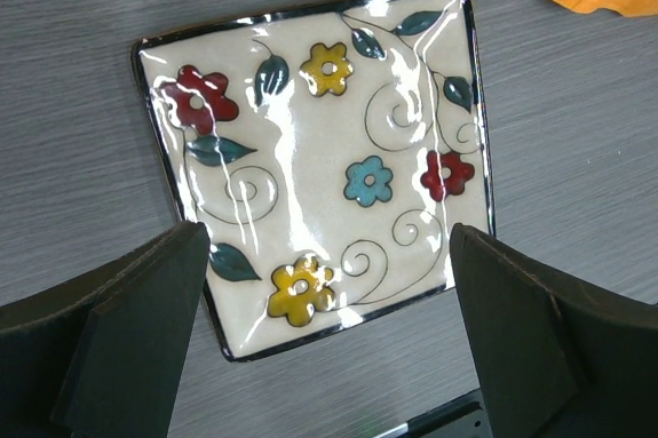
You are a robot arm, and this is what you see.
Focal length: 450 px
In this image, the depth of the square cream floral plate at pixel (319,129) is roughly 0.284 m.
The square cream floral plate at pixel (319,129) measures 0.212 m across.
